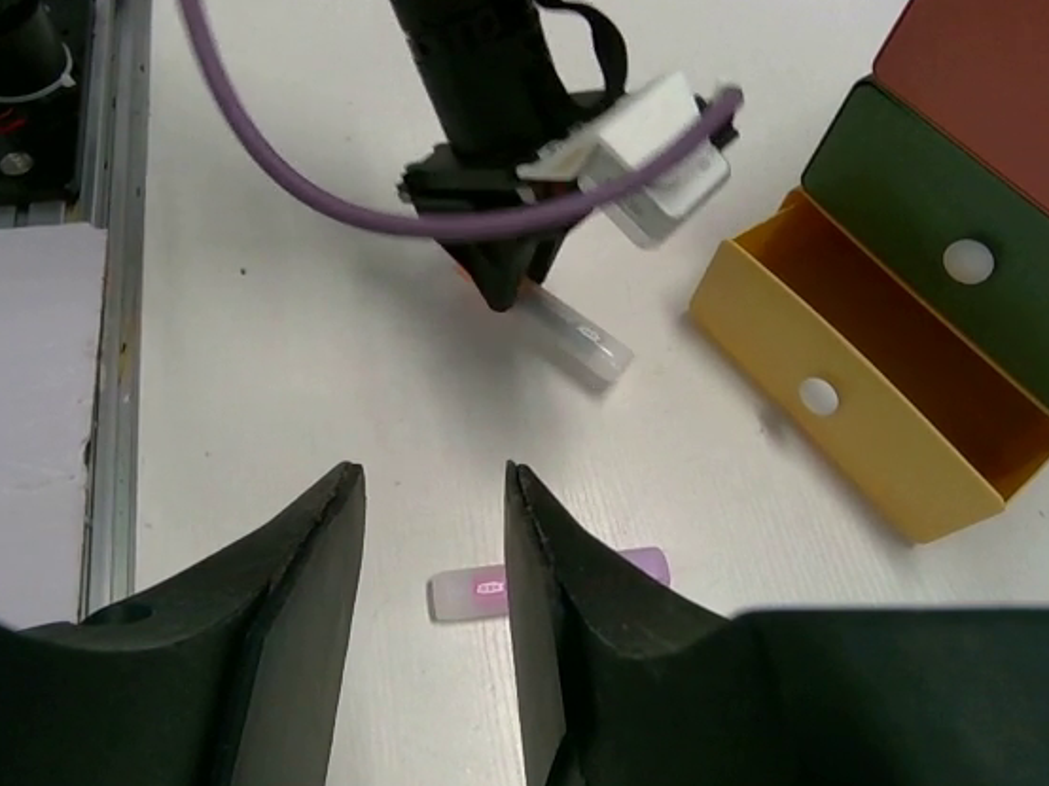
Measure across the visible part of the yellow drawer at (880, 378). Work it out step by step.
Real size ≈ 18.6 cm
Edge pixels: (738, 236), (1005, 503)
Apparent size = √((1005 - 738)² + (503 - 236)²) = 378 px
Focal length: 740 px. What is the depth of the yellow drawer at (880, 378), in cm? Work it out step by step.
Distance = focal length · real size / apparent size = 740 · 18.6 / 378 = 36.4 cm
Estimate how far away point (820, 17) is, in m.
0.599
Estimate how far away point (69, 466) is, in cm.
38.5
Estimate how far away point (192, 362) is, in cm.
42.1
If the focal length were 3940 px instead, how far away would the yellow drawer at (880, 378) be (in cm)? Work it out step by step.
Distance = focal length · real size / apparent size = 3940 · 18.6 / 378 = 193.9 cm
